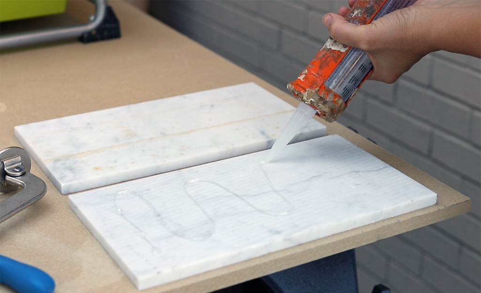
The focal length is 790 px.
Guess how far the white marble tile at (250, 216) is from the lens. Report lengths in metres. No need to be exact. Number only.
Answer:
0.67
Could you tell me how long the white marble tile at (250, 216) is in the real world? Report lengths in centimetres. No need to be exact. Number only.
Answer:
29
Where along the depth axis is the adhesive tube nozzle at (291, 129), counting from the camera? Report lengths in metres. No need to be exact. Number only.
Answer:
0.76
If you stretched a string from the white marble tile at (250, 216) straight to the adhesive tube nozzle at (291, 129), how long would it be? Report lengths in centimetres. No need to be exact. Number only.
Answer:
13
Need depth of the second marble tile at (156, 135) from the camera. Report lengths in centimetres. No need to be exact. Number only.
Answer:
80
